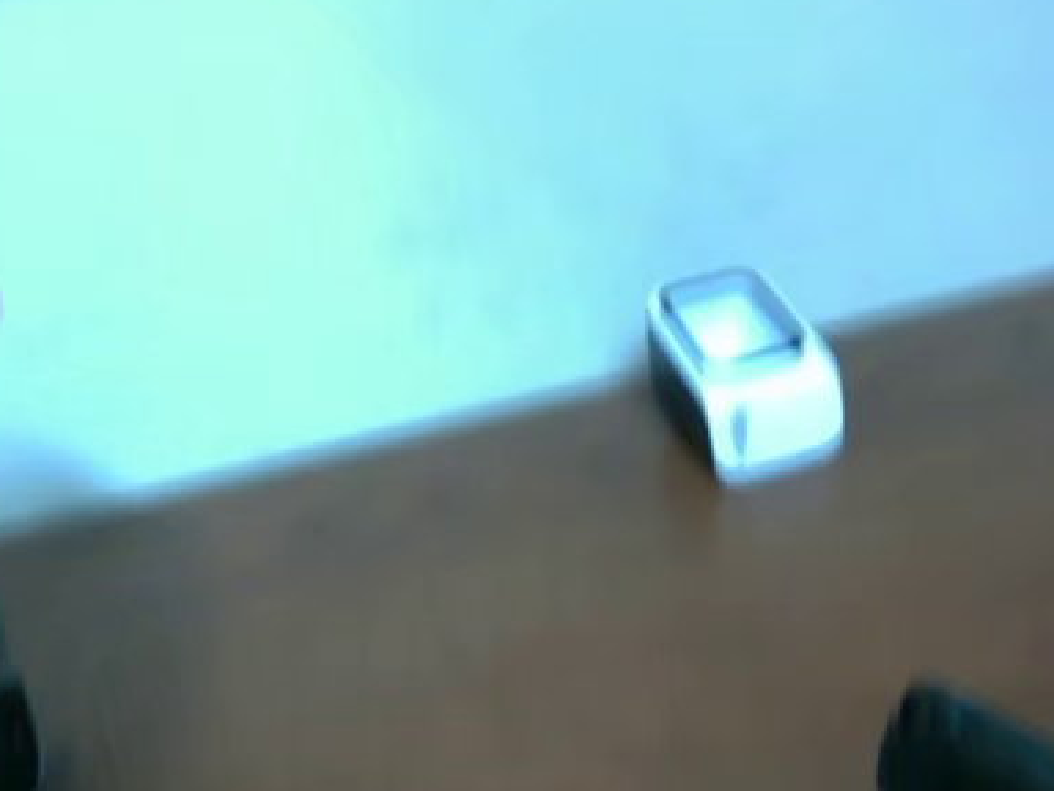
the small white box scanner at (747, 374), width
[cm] 11.0
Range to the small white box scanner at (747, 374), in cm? 53.4
